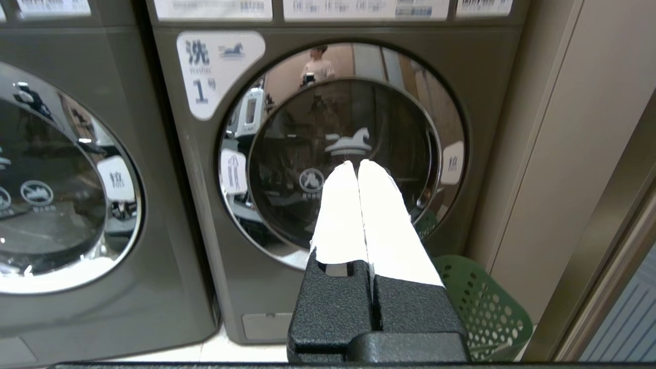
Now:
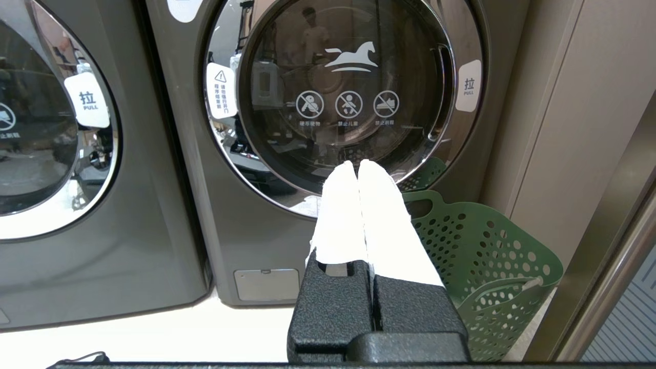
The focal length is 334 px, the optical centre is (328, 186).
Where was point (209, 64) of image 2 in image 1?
[223, 151]
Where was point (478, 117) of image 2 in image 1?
[461, 189]
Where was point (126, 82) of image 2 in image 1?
[150, 162]
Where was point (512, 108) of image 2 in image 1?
[493, 176]
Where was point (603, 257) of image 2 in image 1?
[560, 331]
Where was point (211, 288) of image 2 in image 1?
[220, 326]
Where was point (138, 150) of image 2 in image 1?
[158, 216]
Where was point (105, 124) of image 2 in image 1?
[131, 197]
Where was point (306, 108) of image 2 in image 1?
[308, 183]
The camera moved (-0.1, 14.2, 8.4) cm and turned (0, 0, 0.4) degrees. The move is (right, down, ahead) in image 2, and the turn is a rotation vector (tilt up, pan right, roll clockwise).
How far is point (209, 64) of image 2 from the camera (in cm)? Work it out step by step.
Match in image 1: (223, 151)
Lens distortion: small
Without the rotation = (223, 151) rotated by (0, 0, -0.4) degrees = (223, 152)
Parallax in y = 152 − 64 = 88 px
Pixels from centre = 152 − 186 = -34 px
Depth = (focal length × move down − pixels from centre × move ahead) / parallax = (334 × 14.2 − (-34) × 8.4) / 88 = (4742.8 − (-285.6)) / 88 = 5028.4 / 88 = 57.1 cm
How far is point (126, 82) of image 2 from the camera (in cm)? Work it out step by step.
Match in image 1: (150, 162)
Lens distortion: small
Without the rotation = (150, 162) rotated by (0, 0, -0.4) degrees = (150, 163)
Parallax in y = 163 − 82 = 81 px
Pixels from centre = 163 − 186 = -23 px
Depth = (focal length × move down − pixels from centre × move ahead) / parallax = (334 × 14.2 − (-23) × 8.4) / 81 = (4742.8 − (-193.2)) / 81 = 4936 / 81 = 60.9 cm
